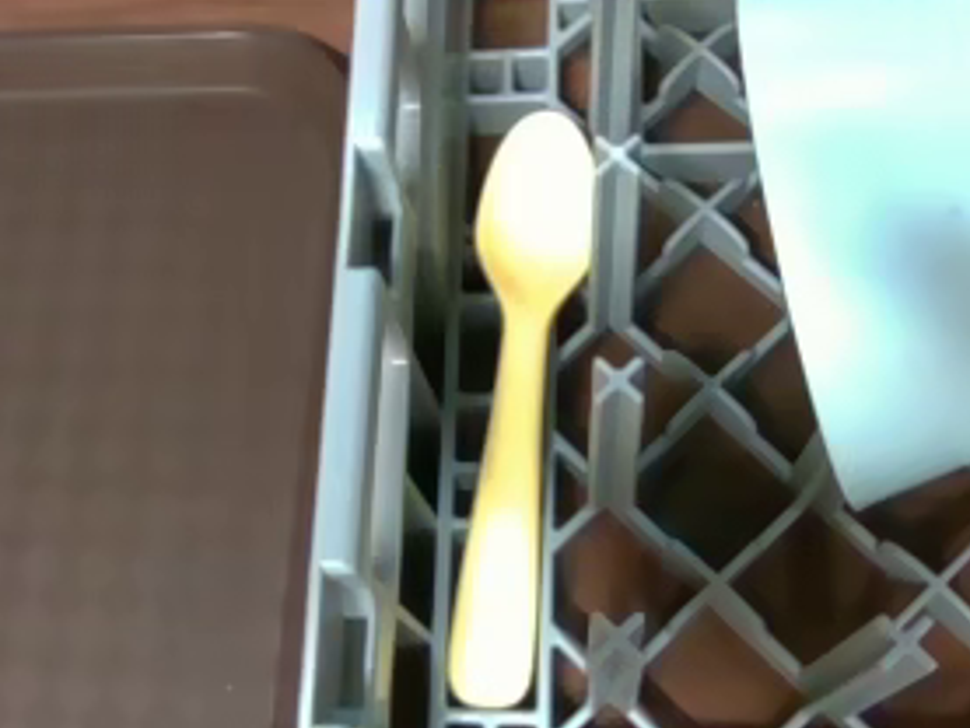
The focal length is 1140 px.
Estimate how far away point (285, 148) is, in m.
0.362
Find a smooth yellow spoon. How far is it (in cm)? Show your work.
Location: (534, 211)
Edges: (504, 703), (542, 113)
Size in pixels = √((542 − 504)² + (703 − 113)²) = 591 px
True size ≈ 15.5 cm
Distance = focal length × true size / size in pixels = 1140 × 15.5 / 591 = 29.9 cm
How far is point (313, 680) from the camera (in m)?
0.218
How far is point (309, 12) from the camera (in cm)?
37.8
